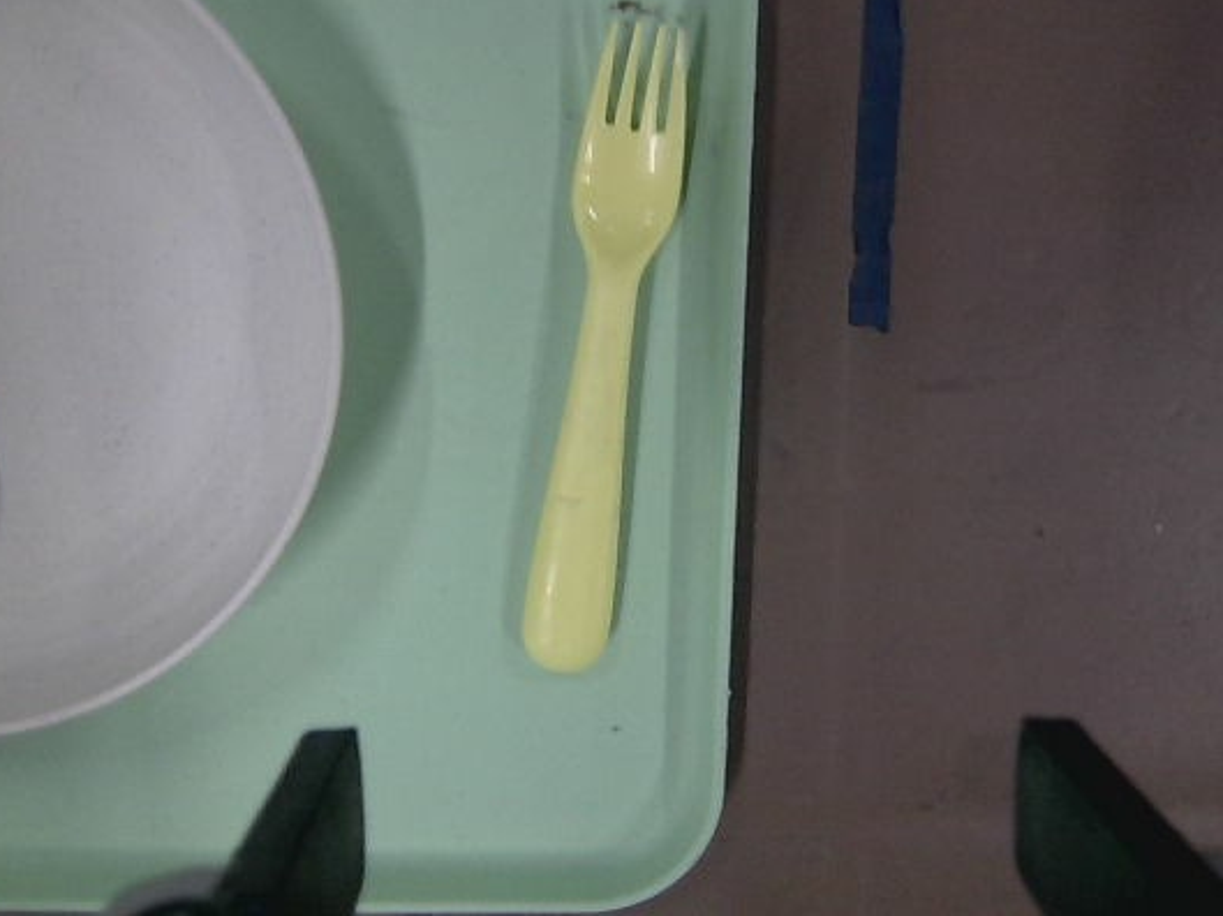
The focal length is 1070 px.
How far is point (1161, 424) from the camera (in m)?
0.27
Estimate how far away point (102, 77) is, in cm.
24.3
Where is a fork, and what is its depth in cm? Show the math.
Location: (632, 146)
Opposite edges: (572, 670), (645, 20)
Apparent size = √((645 − 572)² + (670 − 20)²) = 654 px
Actual size ≈ 16.0 cm
Depth = focal length × actual size / apparent size = 1070 × 16.0 / 654 = 26.2 cm
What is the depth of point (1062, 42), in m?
0.25
